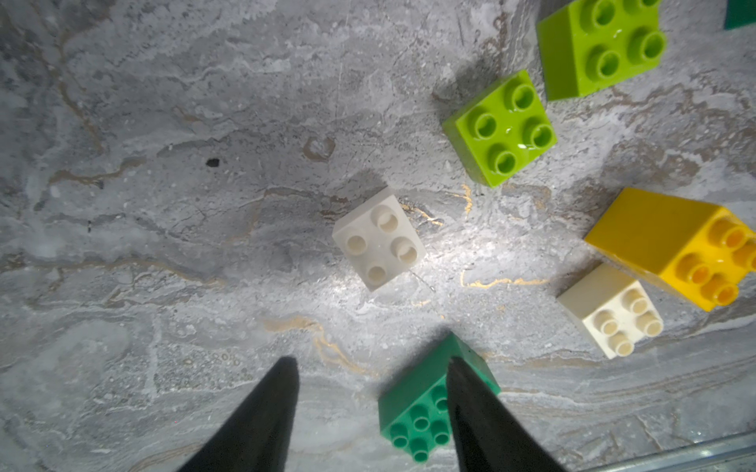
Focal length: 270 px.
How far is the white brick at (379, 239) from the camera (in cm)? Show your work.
Physical size ≈ 3.1 cm
Opposite edges: (349, 260), (409, 220)
Apparent size = sqrt((409 - 349)^2 + (260 - 220)^2) = 72 px
Depth = focal length * physical size / apparent size = 270 * 3.1 / 72 = 11.6 cm
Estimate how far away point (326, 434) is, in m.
0.172
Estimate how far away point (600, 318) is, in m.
0.132
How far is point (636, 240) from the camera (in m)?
0.120
